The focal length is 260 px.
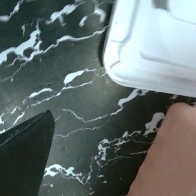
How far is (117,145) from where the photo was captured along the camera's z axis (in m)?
0.347

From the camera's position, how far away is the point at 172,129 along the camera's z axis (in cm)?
31.4

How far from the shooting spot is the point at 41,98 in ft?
1.011

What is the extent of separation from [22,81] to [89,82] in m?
0.074

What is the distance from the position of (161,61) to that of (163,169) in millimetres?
131

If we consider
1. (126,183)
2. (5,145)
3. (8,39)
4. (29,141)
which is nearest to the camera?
(5,145)

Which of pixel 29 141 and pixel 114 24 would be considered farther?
pixel 114 24

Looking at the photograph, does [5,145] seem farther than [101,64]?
No

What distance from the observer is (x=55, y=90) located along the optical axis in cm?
30.8

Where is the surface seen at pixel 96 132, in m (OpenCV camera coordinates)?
(0.000, 0.044, 0.336)

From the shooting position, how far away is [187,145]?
268 millimetres

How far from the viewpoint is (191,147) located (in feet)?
0.850

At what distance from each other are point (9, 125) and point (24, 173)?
0.209 meters

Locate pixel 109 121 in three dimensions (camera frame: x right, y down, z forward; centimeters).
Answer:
(1.6, 3.0, 33.4)

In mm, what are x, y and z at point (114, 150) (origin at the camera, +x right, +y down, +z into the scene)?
(23, 69, 349)

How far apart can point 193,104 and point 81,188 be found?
0.628 feet

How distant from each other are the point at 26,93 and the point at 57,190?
5.42 inches

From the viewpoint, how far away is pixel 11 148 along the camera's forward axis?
103 mm

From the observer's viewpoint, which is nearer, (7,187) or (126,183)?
(7,187)

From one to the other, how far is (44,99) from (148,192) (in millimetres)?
167

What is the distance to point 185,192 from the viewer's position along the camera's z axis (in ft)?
0.778

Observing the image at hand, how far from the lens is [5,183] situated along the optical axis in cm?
9.9

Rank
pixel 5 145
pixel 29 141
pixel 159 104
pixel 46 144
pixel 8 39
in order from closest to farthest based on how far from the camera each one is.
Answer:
pixel 5 145 → pixel 29 141 → pixel 46 144 → pixel 8 39 → pixel 159 104
